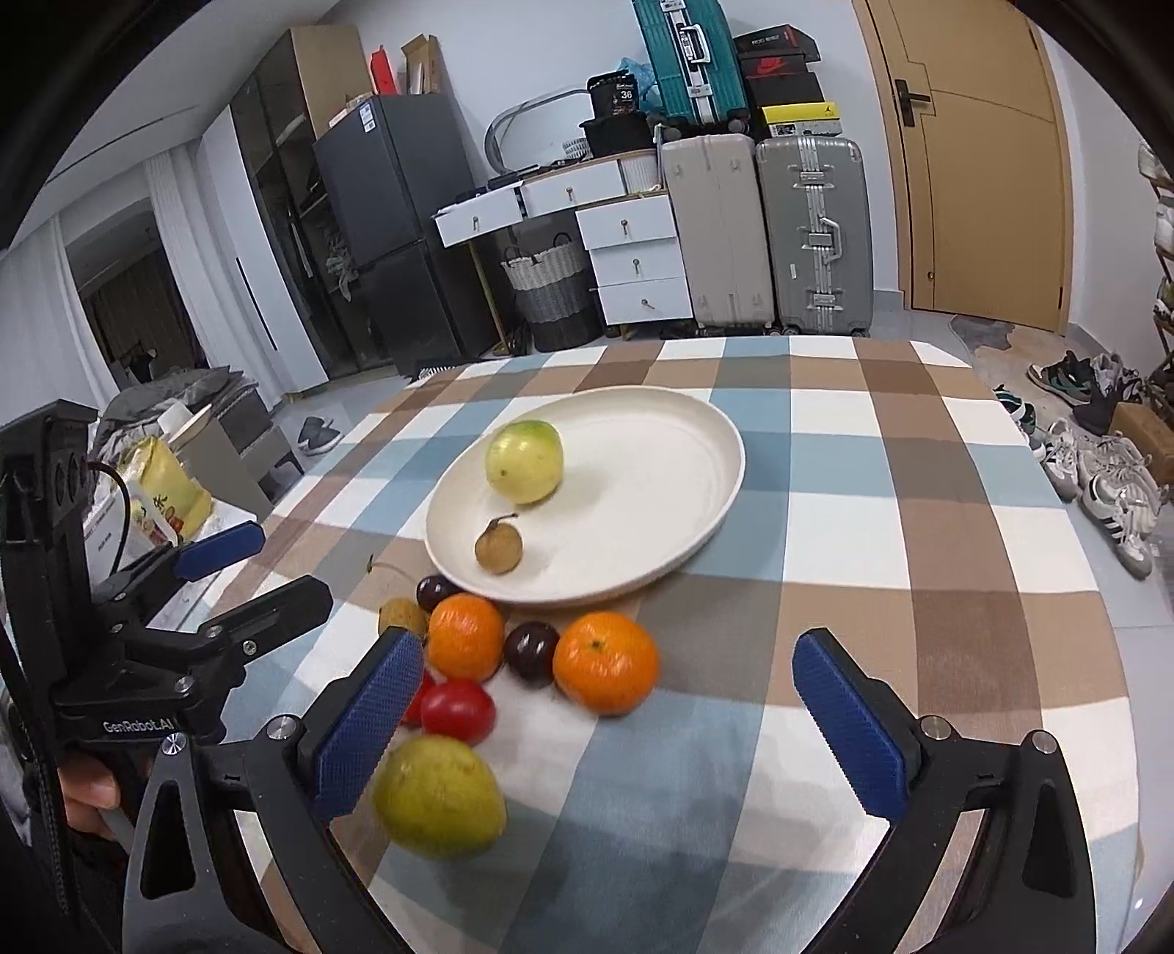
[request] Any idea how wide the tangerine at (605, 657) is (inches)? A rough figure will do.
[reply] 2 in
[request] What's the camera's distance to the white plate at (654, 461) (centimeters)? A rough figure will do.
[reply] 35 cm
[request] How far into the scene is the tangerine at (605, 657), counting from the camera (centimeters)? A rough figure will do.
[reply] 20 cm
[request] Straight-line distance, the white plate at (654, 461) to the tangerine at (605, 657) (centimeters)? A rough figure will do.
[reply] 19 cm
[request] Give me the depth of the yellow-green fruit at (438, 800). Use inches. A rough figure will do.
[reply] 6 in
